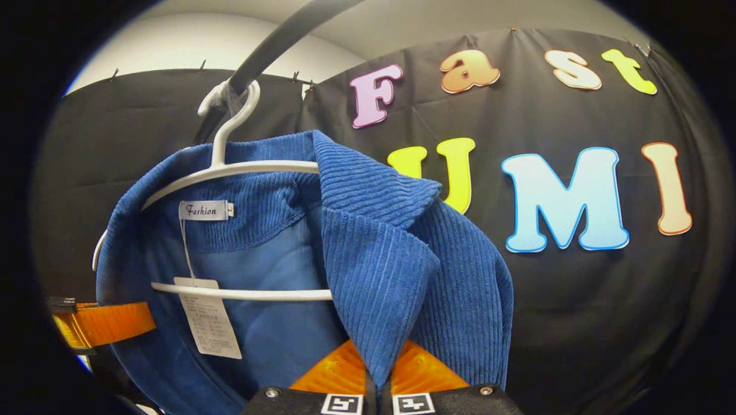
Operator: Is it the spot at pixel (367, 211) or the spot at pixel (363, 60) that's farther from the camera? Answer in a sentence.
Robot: My answer is the spot at pixel (363, 60).
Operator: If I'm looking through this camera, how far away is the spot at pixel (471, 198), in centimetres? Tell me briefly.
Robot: Somewhere near 69.0 cm.
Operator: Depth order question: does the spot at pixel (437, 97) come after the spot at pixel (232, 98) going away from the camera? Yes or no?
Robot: yes
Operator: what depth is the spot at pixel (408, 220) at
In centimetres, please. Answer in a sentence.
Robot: The spot at pixel (408, 220) sits about 12.0 cm away.
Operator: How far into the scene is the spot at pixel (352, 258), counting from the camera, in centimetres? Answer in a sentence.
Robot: It's roughly 11.3 cm from the lens.
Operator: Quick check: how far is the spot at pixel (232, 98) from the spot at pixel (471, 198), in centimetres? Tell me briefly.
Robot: Close to 70.0 cm.
